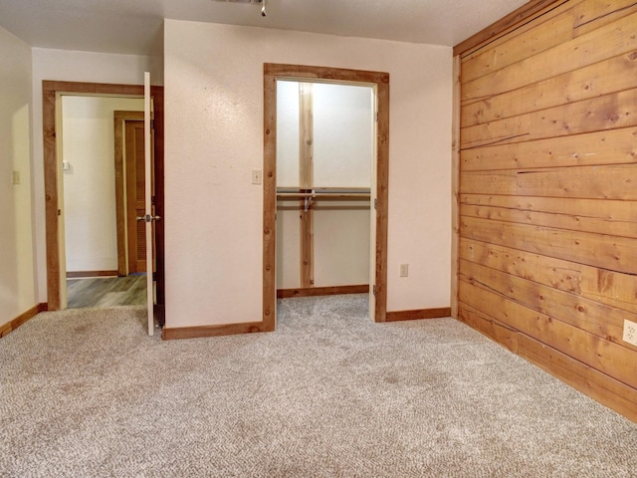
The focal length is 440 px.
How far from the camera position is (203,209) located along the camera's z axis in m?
3.16

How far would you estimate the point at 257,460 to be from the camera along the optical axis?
172 cm

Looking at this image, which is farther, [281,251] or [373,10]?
[281,251]

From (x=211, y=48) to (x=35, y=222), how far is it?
7.15 feet

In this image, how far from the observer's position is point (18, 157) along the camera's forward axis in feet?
11.4

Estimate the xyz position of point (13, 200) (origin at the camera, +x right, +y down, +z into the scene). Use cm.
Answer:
(-238, -30, 341)

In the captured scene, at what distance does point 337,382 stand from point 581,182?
1699 millimetres

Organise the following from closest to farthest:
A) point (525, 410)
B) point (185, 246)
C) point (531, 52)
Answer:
point (525, 410), point (531, 52), point (185, 246)

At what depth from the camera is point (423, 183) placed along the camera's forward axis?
11.7ft

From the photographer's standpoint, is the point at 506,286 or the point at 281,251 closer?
the point at 506,286

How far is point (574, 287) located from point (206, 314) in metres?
2.39

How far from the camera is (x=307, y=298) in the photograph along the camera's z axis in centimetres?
442

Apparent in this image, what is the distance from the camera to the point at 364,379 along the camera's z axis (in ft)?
8.10

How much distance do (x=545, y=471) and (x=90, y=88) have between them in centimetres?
411

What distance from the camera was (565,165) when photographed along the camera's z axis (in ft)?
7.97

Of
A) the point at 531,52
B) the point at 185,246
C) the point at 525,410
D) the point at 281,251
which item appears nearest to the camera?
the point at 525,410

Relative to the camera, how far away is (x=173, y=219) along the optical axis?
3.12 m

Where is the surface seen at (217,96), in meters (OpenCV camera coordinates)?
(-0.72, -1.01, 3.10)

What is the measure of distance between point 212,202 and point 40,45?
205 cm

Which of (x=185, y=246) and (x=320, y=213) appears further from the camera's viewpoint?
(x=320, y=213)

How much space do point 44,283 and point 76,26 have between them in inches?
84.1

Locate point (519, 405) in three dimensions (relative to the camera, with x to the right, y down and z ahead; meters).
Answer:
(1.00, 0.83, 2.18)

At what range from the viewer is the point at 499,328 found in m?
3.04
